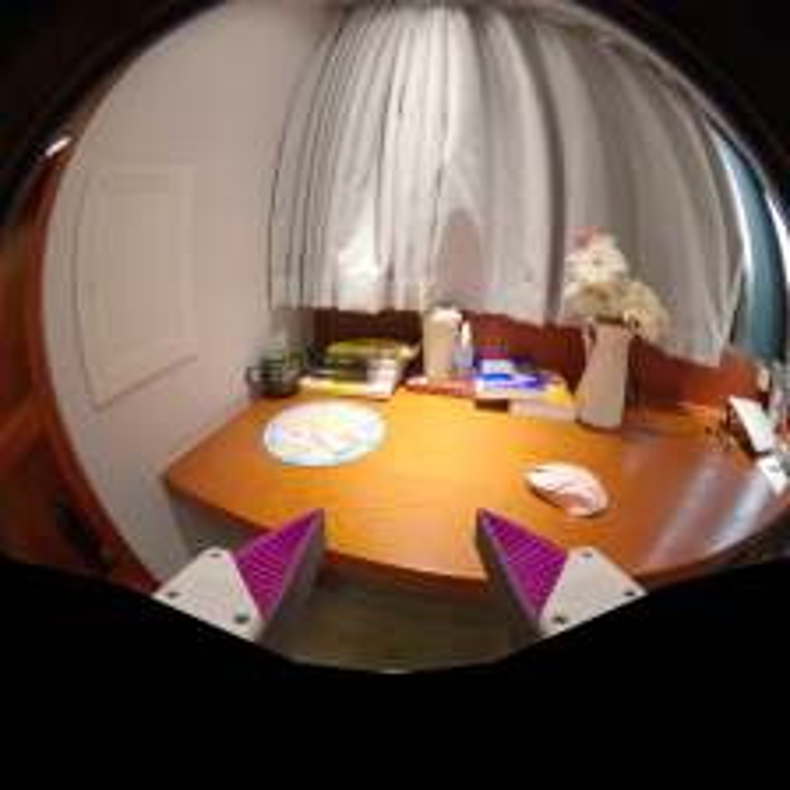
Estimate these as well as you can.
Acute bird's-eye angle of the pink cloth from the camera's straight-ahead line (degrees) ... 42°
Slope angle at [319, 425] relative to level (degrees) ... 0°
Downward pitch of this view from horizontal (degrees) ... 25°
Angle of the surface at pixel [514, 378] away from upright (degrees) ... 85°
